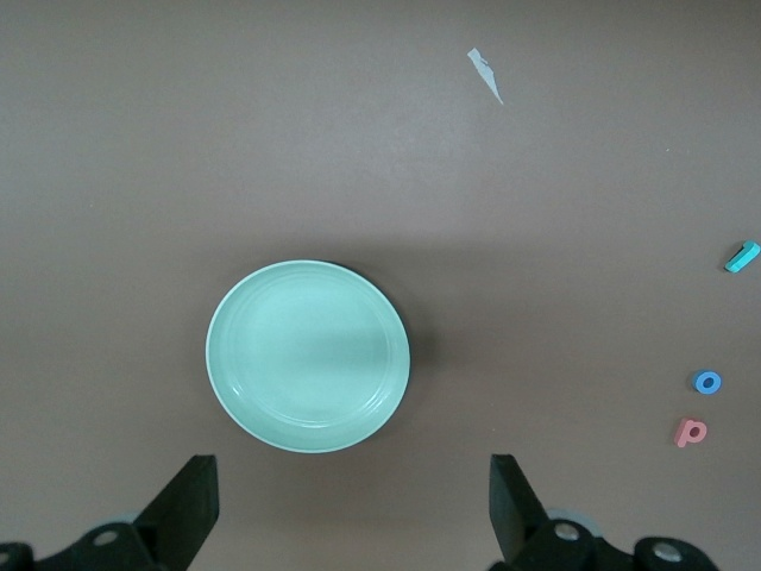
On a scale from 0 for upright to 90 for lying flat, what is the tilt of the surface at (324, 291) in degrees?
86 degrees

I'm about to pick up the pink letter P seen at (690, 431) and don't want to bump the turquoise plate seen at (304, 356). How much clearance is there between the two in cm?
29.2 cm

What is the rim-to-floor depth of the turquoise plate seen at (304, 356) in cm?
2.1 cm

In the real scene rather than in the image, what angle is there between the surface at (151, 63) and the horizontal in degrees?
0 degrees

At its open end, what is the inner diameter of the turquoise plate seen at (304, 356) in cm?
18.7 cm

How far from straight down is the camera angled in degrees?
12 degrees

